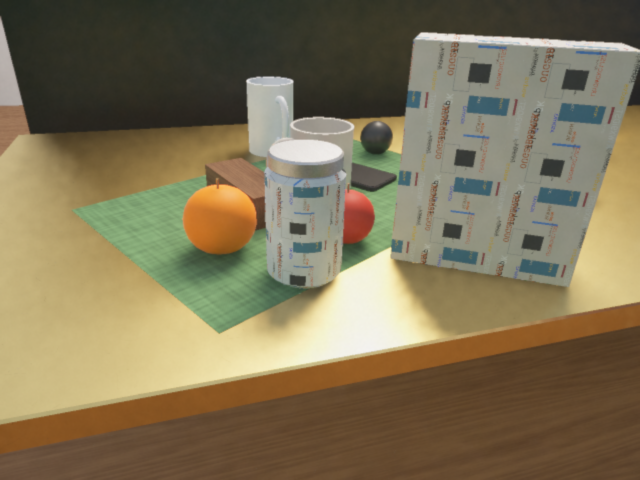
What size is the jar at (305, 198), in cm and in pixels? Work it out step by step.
Real span ≈ 13.3 cm
Edge pixels: (305, 140), (305, 288)
Span in pixels = 288 - 140 = 148 px
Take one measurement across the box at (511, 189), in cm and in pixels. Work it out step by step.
Real span ≈ 21.5 cm
Edge pixels: (502, 276), (528, 39)
Span in pixels = √((528 - 502)² + (276 - 39)²) = 238 px
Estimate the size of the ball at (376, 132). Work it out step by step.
Real span ≈ 5.2 cm
Edge pixels: (376, 121), (376, 154)
Span in pixels = 154 - 121 = 33 px
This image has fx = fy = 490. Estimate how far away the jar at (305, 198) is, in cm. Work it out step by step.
Distance from the camera = focal length · real span / span in pixels = 490 · 13.3 / 148 = 44.0 cm
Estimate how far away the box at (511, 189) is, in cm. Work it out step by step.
Distance from the camera = focal length · real span / span in pixels = 490 · 21.5 / 238 = 44.3 cm
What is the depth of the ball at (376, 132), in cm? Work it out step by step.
Distance from the camera = focal length · real span / span in pixels = 490 · 5.2 / 33 = 77.2 cm
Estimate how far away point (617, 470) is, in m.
1.010
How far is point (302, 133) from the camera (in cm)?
59.0
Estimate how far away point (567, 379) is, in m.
1.242
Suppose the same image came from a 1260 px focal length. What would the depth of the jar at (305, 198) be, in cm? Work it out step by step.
Distance from the camera = focal length · real span / span in pixels = 1260 · 13.3 / 148 = 113.2 cm
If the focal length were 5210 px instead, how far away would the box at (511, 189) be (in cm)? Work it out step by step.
Distance from the camera = focal length · real span / span in pixels = 5210 · 21.5 / 238 = 470.7 cm
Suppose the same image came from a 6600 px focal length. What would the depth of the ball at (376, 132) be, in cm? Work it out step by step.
Distance from the camera = focal length · real span / span in pixels = 6600 · 5.2 / 33 = 1040.0 cm
